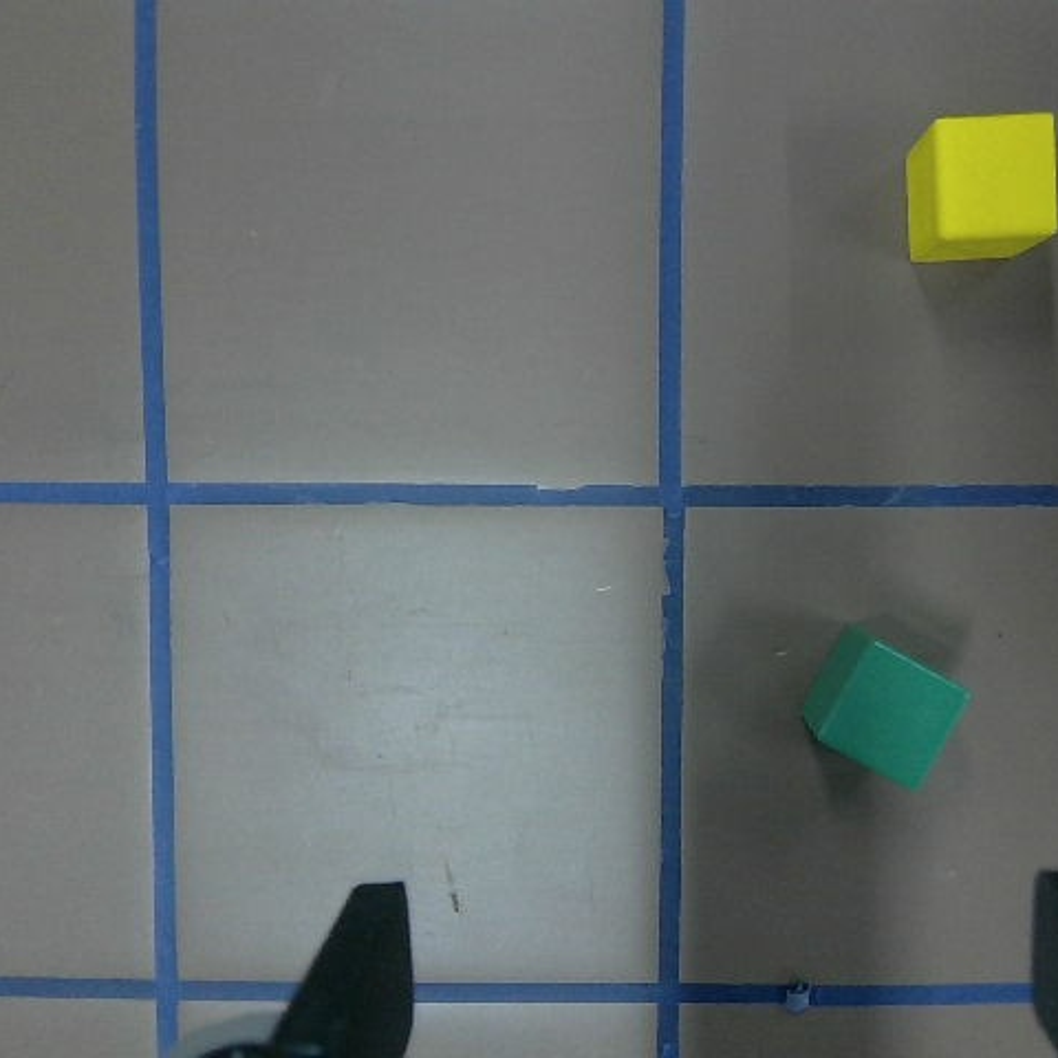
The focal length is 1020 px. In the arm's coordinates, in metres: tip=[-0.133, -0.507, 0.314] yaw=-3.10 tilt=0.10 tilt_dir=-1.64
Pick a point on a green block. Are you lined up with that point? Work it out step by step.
Green block: at (880, 706)
Going straight down, the gripper lands at: (659, 645)
Offset right in the image ≈ 0.091 m
Offset up in the image ≈ -0.021 m
Image right, in the arm's axes = (cos(yaw), sin(yaw)) = (cos(-3.10), sin(-3.10)) = (-0.999, -0.042)
Image up, in the arm's axes = (-sin(yaw), cos(yaw)) = (0.042, -0.999)
Move = offset right * image right + offset up * image up = 0.091 * (-0.999, -0.042) + (-0.021) * (0.042, -0.999) = (-0.092, 0.017) m
Goal = tip + move = (-0.133, -0.507) + (-0.092, 0.017) = (-0.225, -0.490) m
Length of the move = sqrt((-0.092)^2 + 0.017^2) = 0.094 m
Lined up (within 0.02 m)? 0.094 >= 0.02, so no
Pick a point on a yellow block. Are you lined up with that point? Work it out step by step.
Yellow block: at (984, 175)
Going straight down, the gripper lands at: (659, 645)
Offset right in the image ≈ 0.135 m
Offset up in the image ≈ 0.198 m
Image right, in the arm's axes = (cos(yaw), sin(yaw)) = (cos(-3.10), sin(-3.10)) = (-0.999, -0.042)
Image up, in the arm's axes = (-sin(yaw), cos(yaw)) = (0.042, -0.999)
Move = offset right * image right + offset up * image up = 0.135 * (-0.999, -0.042) + 0.198 * (0.042, -0.999) = (-0.127, -0.203) m
Goal = tip + move = (-0.133, -0.507) + (-0.127, -0.203) = (-0.260, -0.710) m
Length of the move = sqrt((-0.127)^2 + (-0.203)^2) = 0.239 m
Lined up (within 0.02 m)? 0.239 >= 0.02, so no
